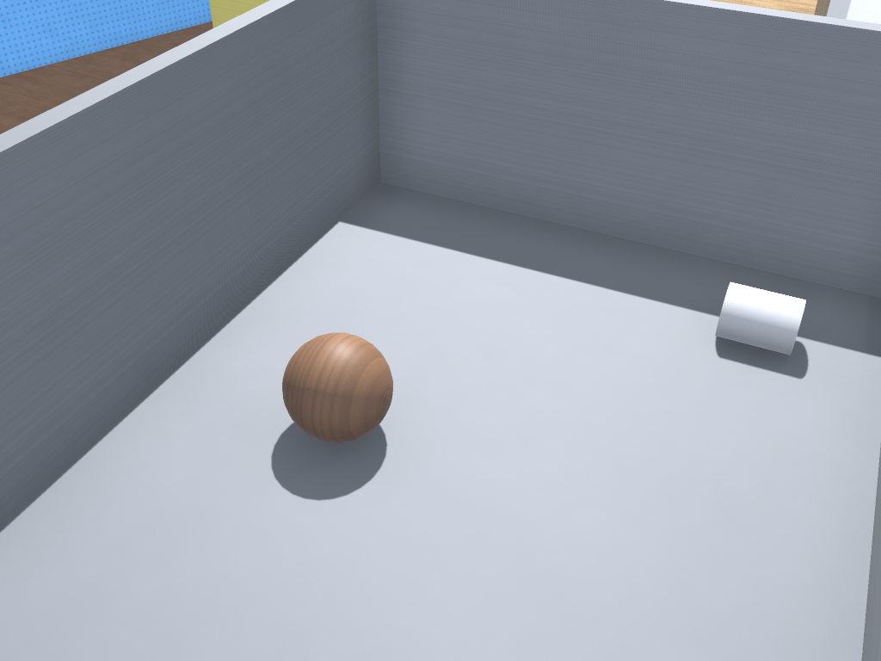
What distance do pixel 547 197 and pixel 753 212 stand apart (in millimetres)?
142

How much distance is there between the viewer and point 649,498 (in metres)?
0.449

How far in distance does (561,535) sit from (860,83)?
1.051 feet

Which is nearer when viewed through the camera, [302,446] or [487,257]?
[302,446]

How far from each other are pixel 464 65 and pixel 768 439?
1.054 feet

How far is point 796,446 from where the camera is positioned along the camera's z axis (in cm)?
48.1

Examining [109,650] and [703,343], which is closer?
[109,650]

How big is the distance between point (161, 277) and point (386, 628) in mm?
225

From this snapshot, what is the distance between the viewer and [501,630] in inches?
15.25

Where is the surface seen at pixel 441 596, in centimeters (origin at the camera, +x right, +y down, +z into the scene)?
(0.1, 11.7, 40.1)

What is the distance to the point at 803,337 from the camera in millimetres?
558

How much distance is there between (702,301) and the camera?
58.7cm

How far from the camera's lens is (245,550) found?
1.376 feet

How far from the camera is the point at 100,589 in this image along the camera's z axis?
40.0 cm

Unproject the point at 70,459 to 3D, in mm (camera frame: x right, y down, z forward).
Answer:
(-186, 65, 460)

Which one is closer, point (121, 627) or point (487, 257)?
point (121, 627)

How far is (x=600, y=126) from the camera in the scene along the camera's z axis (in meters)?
0.611
